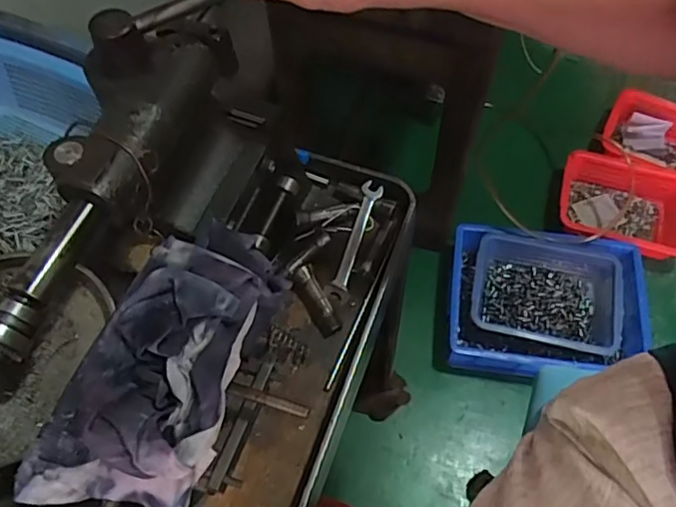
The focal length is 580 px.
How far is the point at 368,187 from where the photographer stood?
65.0 cm

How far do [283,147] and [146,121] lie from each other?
55.82 inches

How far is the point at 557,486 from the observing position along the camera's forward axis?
33.4 cm

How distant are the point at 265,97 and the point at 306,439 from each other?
49.34 inches

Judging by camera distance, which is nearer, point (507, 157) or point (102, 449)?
point (102, 449)

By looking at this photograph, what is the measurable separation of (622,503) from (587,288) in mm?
1022

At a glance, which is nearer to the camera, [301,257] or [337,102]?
[301,257]

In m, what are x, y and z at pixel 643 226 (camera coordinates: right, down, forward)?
(0.751, -0.068, 1.376)

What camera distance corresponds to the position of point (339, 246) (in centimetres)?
64.9

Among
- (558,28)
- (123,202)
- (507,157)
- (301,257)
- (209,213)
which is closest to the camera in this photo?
(558,28)

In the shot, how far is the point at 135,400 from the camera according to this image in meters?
0.32

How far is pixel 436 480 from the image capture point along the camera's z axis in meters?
1.14

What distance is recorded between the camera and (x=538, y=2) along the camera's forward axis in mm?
351

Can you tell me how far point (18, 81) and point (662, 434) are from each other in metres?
0.68

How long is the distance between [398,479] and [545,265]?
1.863 feet

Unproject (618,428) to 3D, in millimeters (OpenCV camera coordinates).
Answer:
(168, 105, 337)

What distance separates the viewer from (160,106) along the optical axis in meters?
0.42

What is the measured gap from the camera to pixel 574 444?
35.2 centimetres

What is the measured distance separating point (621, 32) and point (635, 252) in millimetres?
1040

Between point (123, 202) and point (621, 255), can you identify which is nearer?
point (123, 202)

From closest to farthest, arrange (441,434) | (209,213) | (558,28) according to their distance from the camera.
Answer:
(558,28)
(209,213)
(441,434)

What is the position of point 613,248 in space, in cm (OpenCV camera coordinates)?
(61.0, -1.2, 124.4)

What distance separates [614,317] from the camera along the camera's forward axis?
122.2 centimetres
